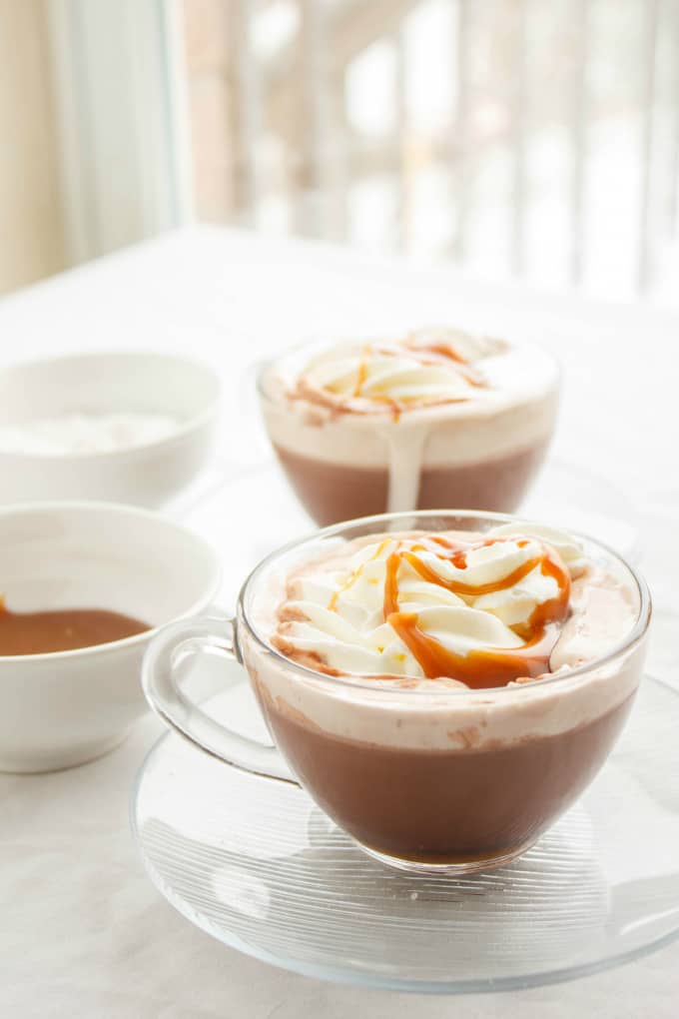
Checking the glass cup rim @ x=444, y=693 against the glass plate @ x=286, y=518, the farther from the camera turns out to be the glass plate.
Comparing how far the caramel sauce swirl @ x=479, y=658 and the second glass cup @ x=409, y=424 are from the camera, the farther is the second glass cup.
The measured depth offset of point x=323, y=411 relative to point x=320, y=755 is sixteen centimetres.
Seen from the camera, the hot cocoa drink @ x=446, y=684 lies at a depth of forty-six centimetres.
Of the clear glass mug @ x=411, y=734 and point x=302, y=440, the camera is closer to the clear glass mug @ x=411, y=734.
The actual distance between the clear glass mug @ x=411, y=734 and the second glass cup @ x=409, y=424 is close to eighteen centimetres.
